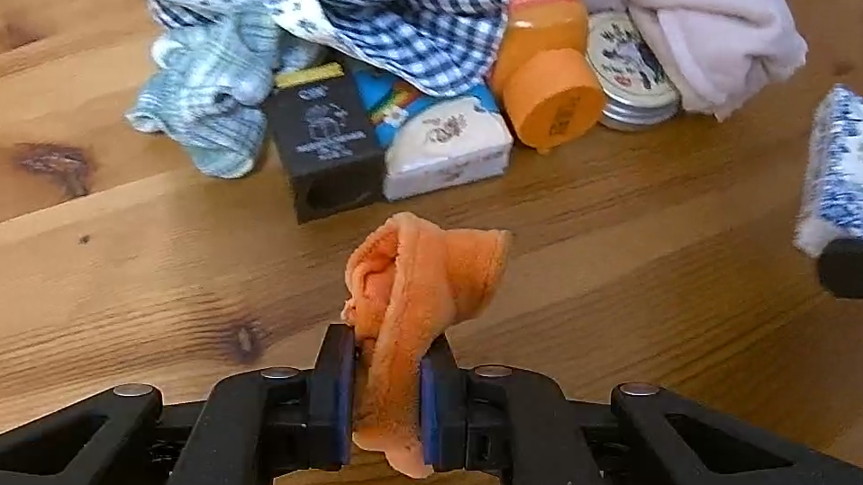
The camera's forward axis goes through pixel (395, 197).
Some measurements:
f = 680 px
Hey, could you tell me where the orange bottle sits relative to the gripper camera? Give me x, y, z in metres, with the axes defined as x forward, y left, z up.
Answer:
0.247, -0.058, 0.044
